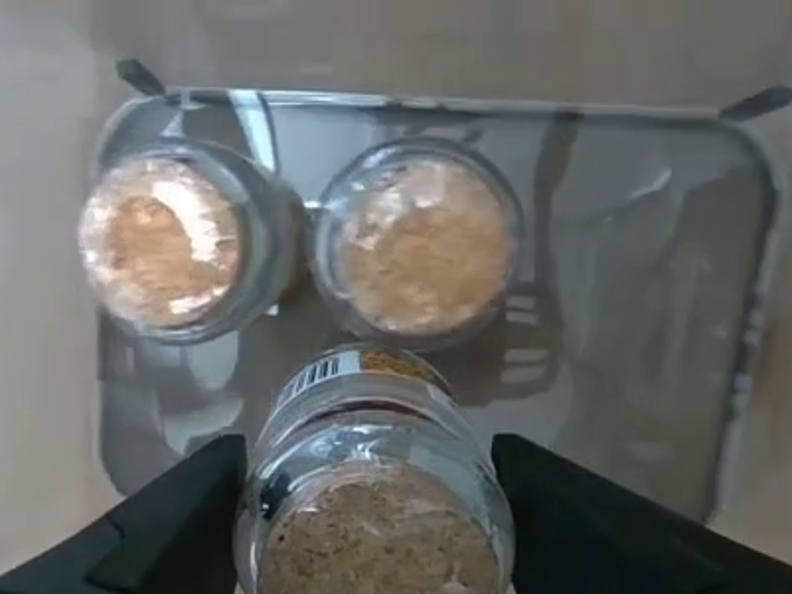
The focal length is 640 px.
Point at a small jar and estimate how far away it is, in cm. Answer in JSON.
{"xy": [372, 523], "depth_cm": 7.8}
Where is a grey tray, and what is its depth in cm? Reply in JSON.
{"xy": [601, 373], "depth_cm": 17.5}
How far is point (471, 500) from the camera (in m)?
0.080
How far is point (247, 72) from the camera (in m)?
0.165
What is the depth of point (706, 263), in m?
0.166
